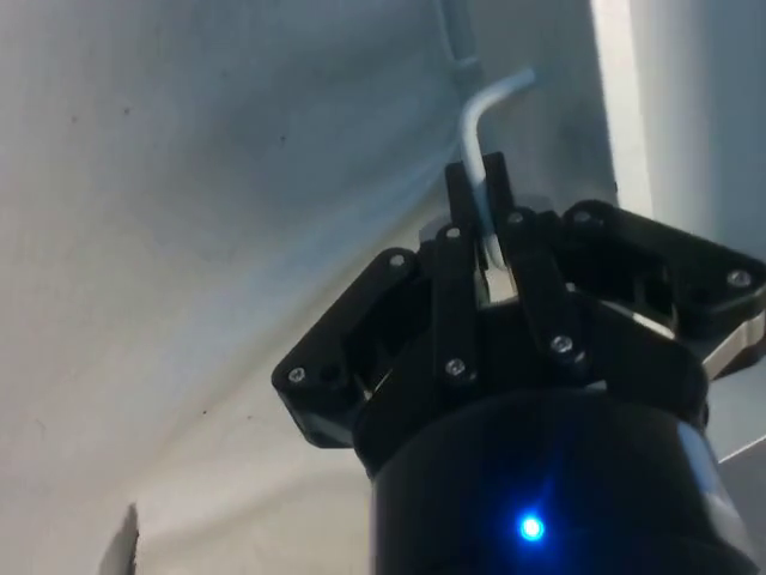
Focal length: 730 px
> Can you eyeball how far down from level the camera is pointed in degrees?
56
